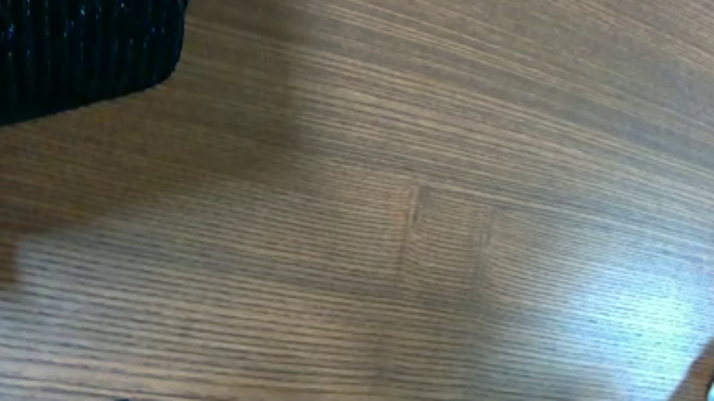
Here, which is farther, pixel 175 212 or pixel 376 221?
pixel 376 221

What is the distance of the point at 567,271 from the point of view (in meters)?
0.27

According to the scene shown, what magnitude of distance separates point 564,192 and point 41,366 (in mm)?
220

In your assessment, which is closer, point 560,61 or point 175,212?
point 175,212

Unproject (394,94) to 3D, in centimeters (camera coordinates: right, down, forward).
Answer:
(1.7, -4.5, 25.5)

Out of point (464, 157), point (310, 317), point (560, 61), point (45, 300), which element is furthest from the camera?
point (560, 61)

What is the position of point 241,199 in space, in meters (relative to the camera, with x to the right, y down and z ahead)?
(-0.042, 0.000, 0.232)

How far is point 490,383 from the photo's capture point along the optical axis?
0.25 metres

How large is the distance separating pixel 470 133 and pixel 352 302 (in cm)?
9.1

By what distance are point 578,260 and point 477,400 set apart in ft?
0.27

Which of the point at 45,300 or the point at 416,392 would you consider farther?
the point at 416,392

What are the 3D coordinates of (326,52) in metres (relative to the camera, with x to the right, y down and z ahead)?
(-0.011, -0.060, 0.248)

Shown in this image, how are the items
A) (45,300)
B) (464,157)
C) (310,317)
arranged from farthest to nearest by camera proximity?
(464,157) > (310,317) > (45,300)

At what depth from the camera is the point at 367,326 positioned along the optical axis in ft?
0.79

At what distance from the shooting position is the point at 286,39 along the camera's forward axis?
244 millimetres

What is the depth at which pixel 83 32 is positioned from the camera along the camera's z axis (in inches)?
4.37

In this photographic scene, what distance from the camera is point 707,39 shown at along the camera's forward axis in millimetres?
315

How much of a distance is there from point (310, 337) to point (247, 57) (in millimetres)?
110

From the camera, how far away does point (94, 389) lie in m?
0.21

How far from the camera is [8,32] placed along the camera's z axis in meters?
0.11

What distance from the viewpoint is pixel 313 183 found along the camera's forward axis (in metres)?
0.24

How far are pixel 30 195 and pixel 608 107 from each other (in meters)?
0.25

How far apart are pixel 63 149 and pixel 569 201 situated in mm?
209
